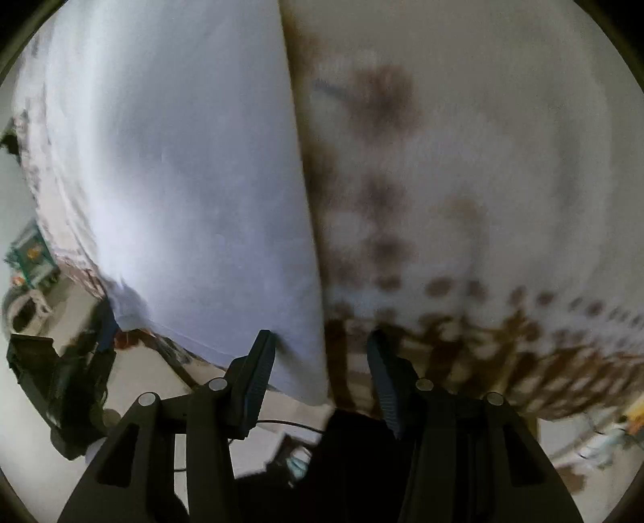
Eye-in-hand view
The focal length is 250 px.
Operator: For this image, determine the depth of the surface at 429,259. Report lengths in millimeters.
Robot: Approximately 76 millimeters
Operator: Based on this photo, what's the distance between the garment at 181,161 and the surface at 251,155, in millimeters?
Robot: Approximately 39 millimeters
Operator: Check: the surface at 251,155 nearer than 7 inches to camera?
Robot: Yes
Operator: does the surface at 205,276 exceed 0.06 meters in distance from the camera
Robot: Yes
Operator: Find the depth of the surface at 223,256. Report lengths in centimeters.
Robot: Approximately 10.8 centimeters
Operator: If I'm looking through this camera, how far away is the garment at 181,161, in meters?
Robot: Approximately 0.087 meters
